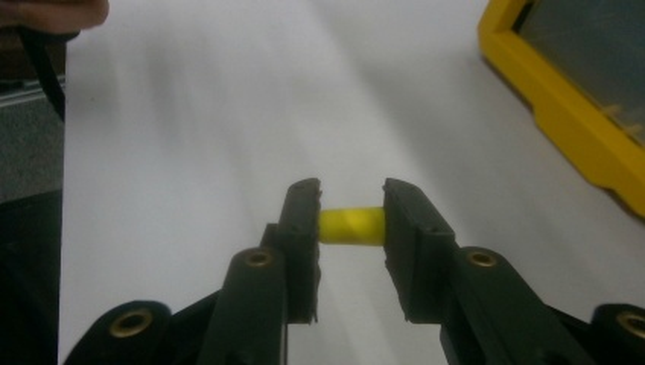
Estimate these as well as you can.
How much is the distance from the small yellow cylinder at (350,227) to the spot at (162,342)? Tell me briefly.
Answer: Roughly 4.8 cm in a straight line.
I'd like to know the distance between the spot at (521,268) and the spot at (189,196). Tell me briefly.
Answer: About 17.1 cm.
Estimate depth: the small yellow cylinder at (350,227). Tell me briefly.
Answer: Maybe 8.4 cm.
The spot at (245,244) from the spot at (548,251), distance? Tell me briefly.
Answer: Somewhere around 15.2 cm.
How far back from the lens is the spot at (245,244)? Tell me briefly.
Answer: Looks like 16.1 cm.
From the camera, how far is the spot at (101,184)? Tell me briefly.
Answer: Roughly 17.4 cm from the viewpoint.
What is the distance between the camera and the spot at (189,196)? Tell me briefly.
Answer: Somewhere near 17.3 cm.
